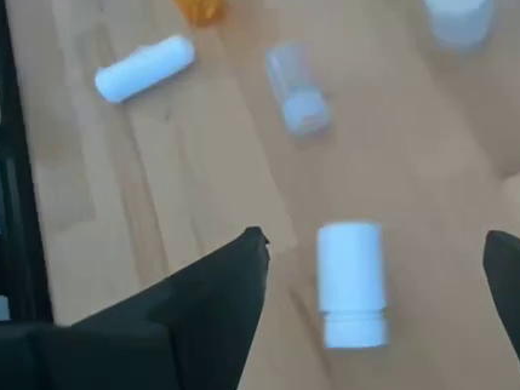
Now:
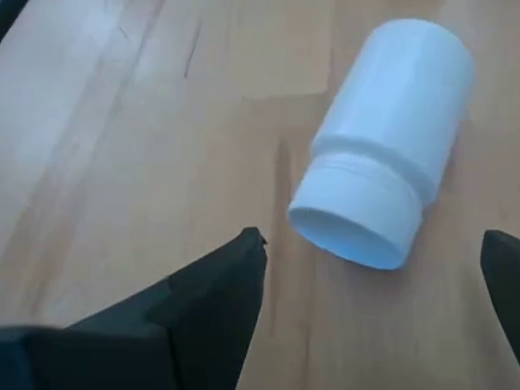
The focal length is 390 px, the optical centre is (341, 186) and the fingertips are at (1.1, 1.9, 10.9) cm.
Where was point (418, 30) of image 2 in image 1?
[349, 231]
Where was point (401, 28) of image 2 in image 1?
[339, 232]
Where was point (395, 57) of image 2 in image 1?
[345, 252]
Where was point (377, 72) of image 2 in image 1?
[340, 264]
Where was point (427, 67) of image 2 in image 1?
[362, 254]
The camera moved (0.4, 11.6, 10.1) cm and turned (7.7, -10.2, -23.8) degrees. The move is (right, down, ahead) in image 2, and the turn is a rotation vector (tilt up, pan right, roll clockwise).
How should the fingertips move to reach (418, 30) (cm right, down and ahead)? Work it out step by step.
Same point in image 1: (349, 231)
Lens distortion: small
Corrected for the turn = (349, 231) rotated by (-7.7, 10.2, 23.8) degrees = (388, 299)
Parallax in y = 299 - 30 = 269 px
Pixels from centre = 299 - 186 = 113 px
Depth = (focal length * move down - pixels from centre * move ahead) / parallax = (390 * 11.6 - 113 * 10.1) / 269 = (4524 - 1141.3) / 269 = 3382.7 / 269 = 12.6 cm
Right of the camera = (x - centre x) * depth / focal length = (418 - 341) * 12.6 / 390 = 2.5 cm
Down from the camera = (y - centre y) * depth / focal length = (30 - 186) * 12.6 / 390 = -5.0 cm
Offset = (right, down, depth) - fingertips = (2.5, -5.0, 12.6) - (1.1, 1.9, 10.9) = (1.4, -6.9, 1.7) cm
Between the fingers? no
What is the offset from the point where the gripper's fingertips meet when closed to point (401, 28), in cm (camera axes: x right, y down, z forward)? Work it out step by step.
Same point in image 1: (339, 232)
Lens distortion: small
Corrected for the turn = (339, 232) rotated by (-7.7, 10.2, 23.8) degrees = (378, 295)
Parallax in y = 295 - 28 = 267 px
Pixels from centre = 295 - 186 = 109 px
Depth = (focal length * move down - pixels from centre * move ahead) / parallax = (390 * 11.6 - 109 * 10.1) / 267 = (4524 - 1100.9) / 267 = 3423.1 / 267 = 12.8 cm
Right of the camera = (x - centre x) * depth / focal length = (401 - 341) * 12.8 / 390 = 2.0 cm
Down from the camera = (y - centre y) * depth / focal length = (28 - 186) * 12.8 / 390 = -5.2 cm
Offset = (right, down, depth) - fingertips = (2.0, -5.2, 12.8) - (1.1, 1.9, 10.9) = (0.9, -7.1, 1.9) cm
Between the fingers? no
